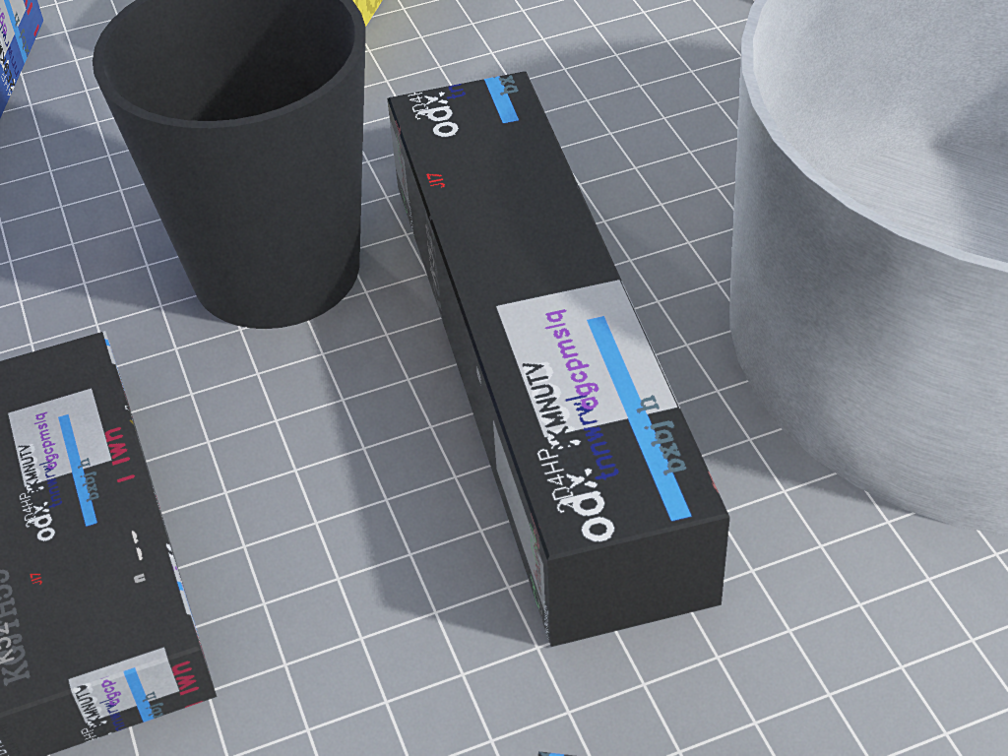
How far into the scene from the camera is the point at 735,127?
1.788ft

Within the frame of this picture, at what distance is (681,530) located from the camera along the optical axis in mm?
381

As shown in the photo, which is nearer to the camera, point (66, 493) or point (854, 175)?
point (66, 493)

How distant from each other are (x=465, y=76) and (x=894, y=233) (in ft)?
0.802

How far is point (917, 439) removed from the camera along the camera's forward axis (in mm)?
407

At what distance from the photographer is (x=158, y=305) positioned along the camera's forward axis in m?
0.497

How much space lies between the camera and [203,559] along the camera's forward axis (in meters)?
0.428

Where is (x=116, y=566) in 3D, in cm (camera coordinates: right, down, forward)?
(-9.8, 4.8, 39.9)

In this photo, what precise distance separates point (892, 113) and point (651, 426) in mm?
174

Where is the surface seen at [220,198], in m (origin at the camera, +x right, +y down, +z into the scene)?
(-0.079, -0.050, 0.439)

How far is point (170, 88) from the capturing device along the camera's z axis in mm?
477

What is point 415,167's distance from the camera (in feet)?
1.565

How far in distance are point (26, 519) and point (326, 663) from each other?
0.088m

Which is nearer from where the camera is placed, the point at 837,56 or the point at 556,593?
the point at 556,593

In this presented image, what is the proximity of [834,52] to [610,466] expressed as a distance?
16.8 cm

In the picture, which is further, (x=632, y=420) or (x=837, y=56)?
(x=837, y=56)

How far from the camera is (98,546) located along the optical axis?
0.403 m

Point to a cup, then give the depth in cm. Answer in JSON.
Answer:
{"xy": [252, 176], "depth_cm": 43.3}
